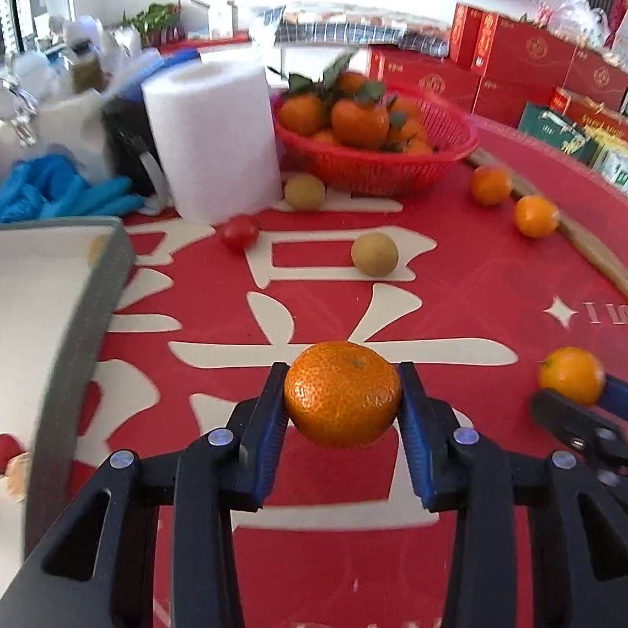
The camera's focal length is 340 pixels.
For the paper roll versus the cherry tomato at (238,233) in the camera frame, the vertical direction is up.
direction to move the paper roll to reach the red basket at (345,168), left or right: right
The photo shows the red basket at (345,168), relative to the cherry tomato at (238,233), on the right.
